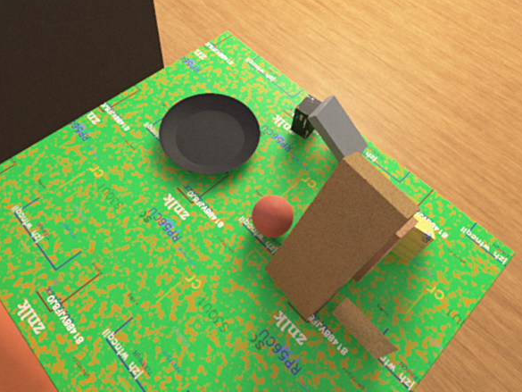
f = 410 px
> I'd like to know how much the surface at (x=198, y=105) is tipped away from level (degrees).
28 deg.
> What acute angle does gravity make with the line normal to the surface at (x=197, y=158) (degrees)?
1 deg.
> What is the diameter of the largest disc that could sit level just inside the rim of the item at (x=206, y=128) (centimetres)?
18.2 cm.
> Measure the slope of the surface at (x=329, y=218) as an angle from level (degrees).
68 deg.
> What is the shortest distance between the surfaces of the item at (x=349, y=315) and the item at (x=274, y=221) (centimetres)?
13.1 cm.
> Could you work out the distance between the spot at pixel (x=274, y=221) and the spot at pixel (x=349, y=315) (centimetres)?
16.8 cm.
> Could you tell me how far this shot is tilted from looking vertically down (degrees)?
29 deg.
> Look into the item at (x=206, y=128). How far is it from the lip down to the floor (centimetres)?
1.8 cm.
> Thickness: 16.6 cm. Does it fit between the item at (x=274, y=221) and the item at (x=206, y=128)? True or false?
False.
